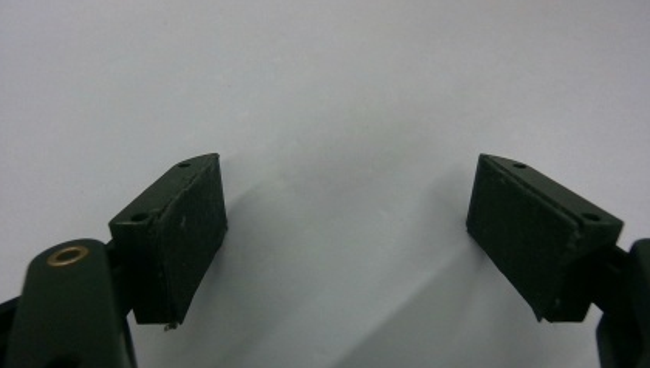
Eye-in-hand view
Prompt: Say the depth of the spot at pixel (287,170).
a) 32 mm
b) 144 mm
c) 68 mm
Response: b)

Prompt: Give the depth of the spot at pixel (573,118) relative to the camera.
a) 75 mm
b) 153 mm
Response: b)

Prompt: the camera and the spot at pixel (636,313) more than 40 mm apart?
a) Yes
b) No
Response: a)

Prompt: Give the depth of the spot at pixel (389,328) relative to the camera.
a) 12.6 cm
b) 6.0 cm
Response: a)

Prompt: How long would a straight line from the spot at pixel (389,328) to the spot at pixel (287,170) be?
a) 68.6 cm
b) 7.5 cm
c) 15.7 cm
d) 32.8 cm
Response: b)

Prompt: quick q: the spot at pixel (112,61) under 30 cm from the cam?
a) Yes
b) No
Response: a)

